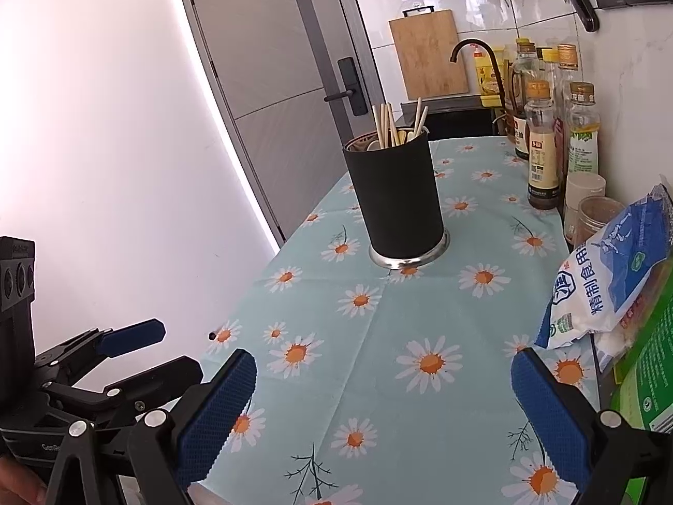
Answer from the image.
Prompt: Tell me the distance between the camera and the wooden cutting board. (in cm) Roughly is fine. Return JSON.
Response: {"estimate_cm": 103}

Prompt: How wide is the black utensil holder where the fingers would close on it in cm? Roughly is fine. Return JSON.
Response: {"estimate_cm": 10}

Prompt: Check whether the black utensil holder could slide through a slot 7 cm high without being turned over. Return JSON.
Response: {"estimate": false}

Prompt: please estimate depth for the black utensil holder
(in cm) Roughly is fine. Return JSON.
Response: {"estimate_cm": 37}

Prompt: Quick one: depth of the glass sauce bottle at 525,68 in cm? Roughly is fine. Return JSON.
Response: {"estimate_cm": 51}

